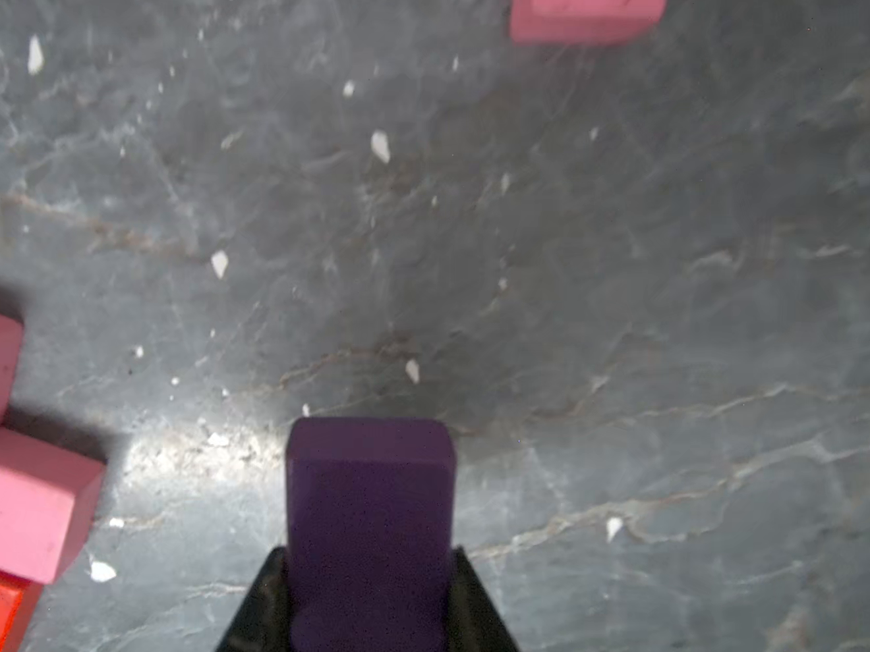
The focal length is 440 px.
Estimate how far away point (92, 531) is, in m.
0.133
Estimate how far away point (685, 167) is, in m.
0.115
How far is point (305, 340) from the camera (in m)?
0.122
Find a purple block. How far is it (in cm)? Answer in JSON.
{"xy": [370, 473], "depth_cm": 7.3}
